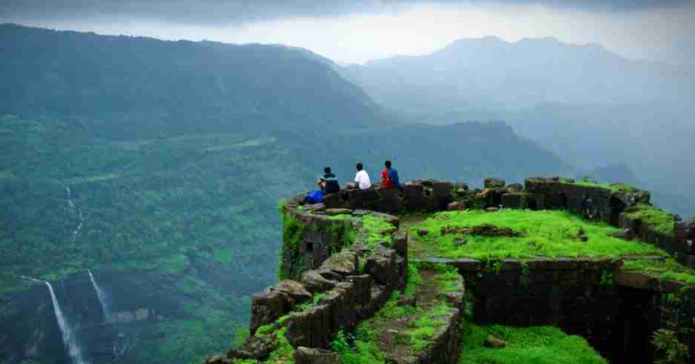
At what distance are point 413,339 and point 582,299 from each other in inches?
275

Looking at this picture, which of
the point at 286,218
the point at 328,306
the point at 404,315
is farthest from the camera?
the point at 286,218

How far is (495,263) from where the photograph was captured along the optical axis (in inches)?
659

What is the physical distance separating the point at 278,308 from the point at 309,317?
81 centimetres

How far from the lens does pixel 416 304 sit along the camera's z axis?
13.7 m

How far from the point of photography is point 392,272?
1405 centimetres

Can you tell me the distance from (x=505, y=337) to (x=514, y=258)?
6.48 ft

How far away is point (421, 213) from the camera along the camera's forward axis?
25261 millimetres

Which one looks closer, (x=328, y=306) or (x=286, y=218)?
(x=328, y=306)

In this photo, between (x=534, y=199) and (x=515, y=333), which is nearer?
(x=515, y=333)

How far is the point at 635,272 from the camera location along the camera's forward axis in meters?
16.1

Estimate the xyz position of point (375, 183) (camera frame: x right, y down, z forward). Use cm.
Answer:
(102, 7, 2547)

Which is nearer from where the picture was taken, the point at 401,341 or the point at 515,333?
the point at 401,341

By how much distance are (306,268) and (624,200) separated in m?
9.93

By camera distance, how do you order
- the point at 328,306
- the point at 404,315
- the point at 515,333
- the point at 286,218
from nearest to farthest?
the point at 328,306, the point at 404,315, the point at 515,333, the point at 286,218

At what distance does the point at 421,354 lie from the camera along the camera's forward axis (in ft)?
35.5

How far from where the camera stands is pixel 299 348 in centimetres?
887

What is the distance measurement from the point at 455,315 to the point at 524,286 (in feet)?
13.5

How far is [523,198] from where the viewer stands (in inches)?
980

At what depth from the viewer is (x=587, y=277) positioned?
55.0 ft

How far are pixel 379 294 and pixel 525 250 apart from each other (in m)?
5.76

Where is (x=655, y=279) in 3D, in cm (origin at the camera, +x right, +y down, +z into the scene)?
(674, 213, 1562)

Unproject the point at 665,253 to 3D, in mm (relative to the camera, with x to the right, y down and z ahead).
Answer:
(7788, 1763, 17461)
